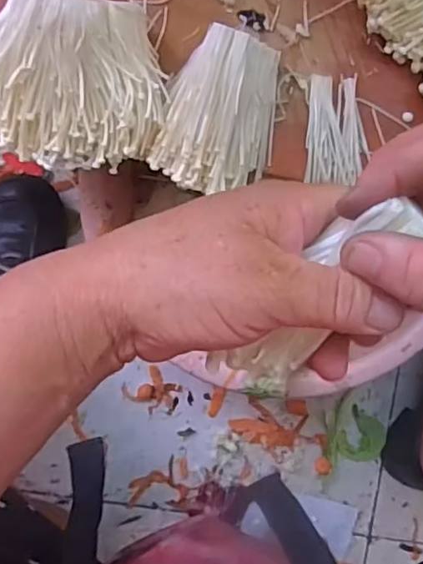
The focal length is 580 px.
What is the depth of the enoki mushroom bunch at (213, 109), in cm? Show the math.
Opposite edges: (247, 31), (196, 192)
Real size ≈ 11.9 cm
Size in pixels = √((247 - 196)² + (192 - 31)²) = 169 px
Distance = focal length × real size / size in pixels = 580 × 11.9 / 169 = 40.8 cm
